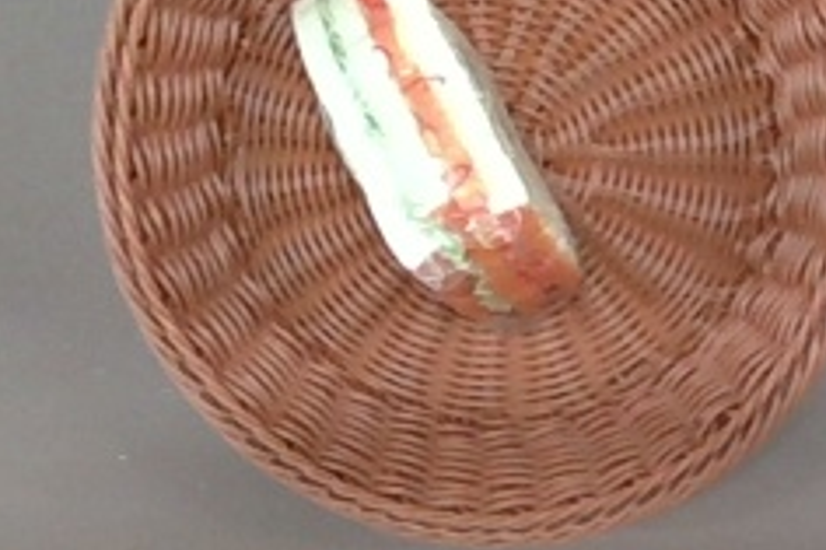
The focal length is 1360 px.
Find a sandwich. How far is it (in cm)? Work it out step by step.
Position in the image: (432, 127)
Opposite edges: (355, 175), (496, 96)
Apparent size = √((496 − 355)² + (175 − 96)²) = 162 px
Real size ≈ 5.3 cm
Distance from the camera = focal length × real size ÷ apparent size = 1360 × 5.3 ÷ 162 = 44.5 cm
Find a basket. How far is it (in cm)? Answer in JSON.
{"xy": [757, 299], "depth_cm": 53.7}
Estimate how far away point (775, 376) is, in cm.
51.5
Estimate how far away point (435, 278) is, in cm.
43.7
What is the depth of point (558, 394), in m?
0.56
